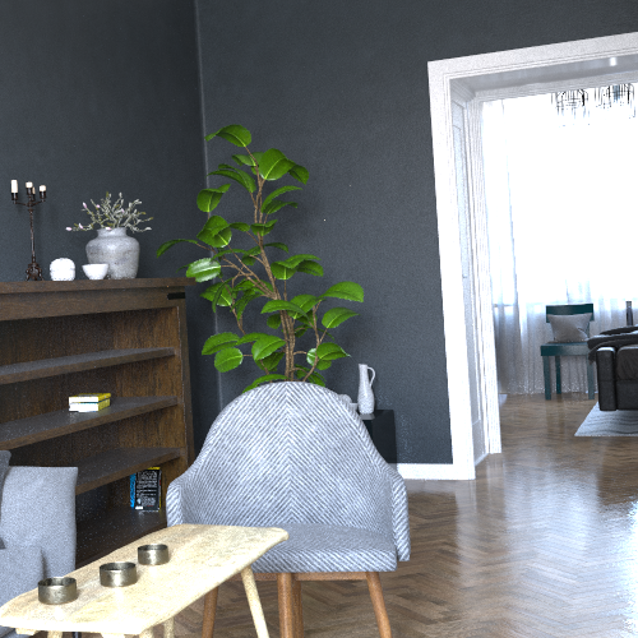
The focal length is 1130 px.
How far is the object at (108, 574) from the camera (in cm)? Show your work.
Endpoints: (39, 598), (169, 554)
Actual size ≈ 26.6 cm
Size in the image = √((169 − 39)² + (598 − 554)²) = 137 px
Distance from the camera = focal length × actual size / size in the image = 1130 × 26.6 / 137 = 219.4 cm
